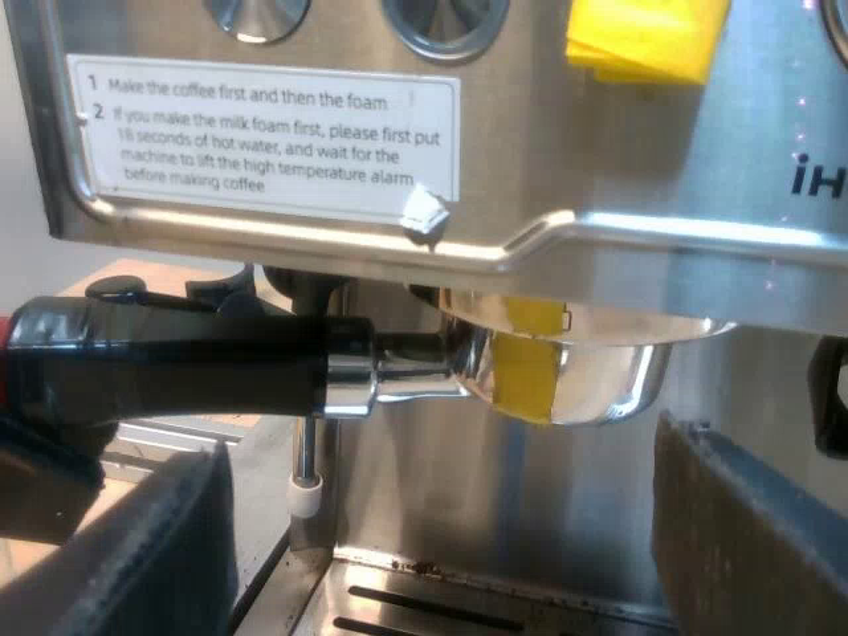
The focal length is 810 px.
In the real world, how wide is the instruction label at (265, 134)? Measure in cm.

My estimate is 2.6 centimeters.

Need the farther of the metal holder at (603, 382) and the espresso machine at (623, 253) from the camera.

I think the metal holder.

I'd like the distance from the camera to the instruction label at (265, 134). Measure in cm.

I'd estimate 14.5 centimeters.

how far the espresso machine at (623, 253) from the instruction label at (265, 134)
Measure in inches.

Looks like 2.6 inches.

